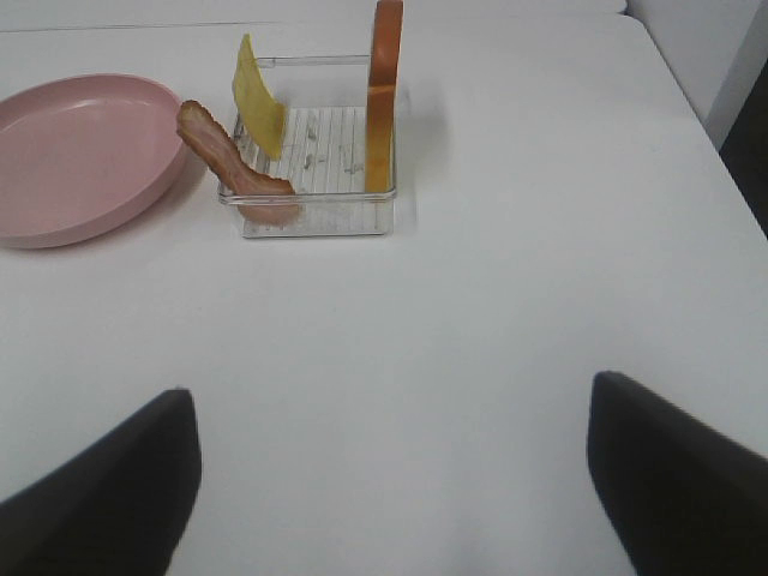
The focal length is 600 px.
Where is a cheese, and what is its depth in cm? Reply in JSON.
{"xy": [258, 101], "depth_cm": 52.7}
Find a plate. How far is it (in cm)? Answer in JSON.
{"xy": [78, 157], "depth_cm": 53.8}
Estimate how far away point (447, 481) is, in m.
0.35
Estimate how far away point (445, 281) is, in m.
0.44
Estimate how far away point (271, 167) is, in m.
0.53
